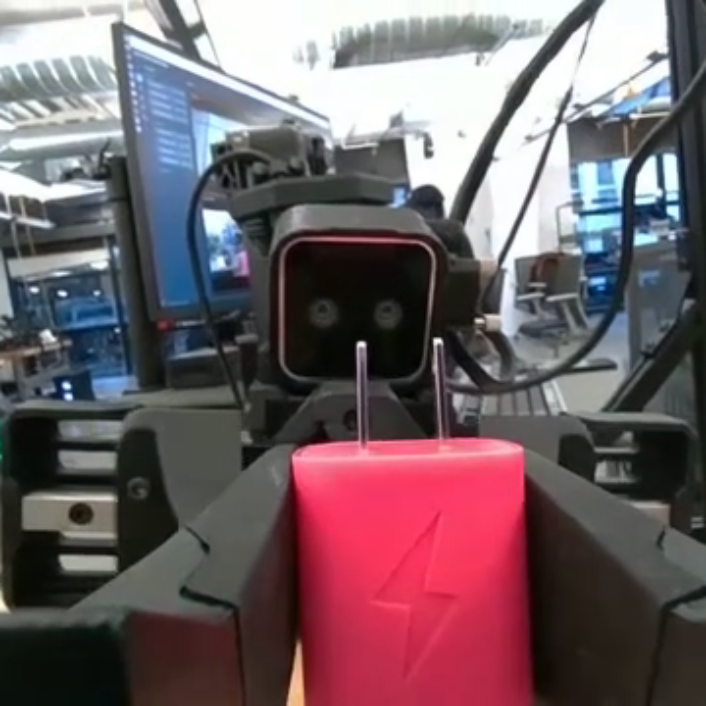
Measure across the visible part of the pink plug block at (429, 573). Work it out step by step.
True size ≈ 3.1 cm
Edges: (301, 579), (524, 570)
Apparent size = √((524 - 301)² + (579 - 570)²) = 223 px
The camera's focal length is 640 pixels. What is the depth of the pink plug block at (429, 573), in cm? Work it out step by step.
Distance from the camera = focal length · true size / apparent size = 640 · 3.1 / 223 = 8.9 cm
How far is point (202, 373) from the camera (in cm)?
101.4
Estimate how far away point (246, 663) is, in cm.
6.9
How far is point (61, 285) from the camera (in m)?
5.23
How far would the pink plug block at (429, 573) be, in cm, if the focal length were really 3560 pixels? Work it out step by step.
Distance from the camera = focal length · true size / apparent size = 3560 · 3.1 / 223 = 49.5 cm
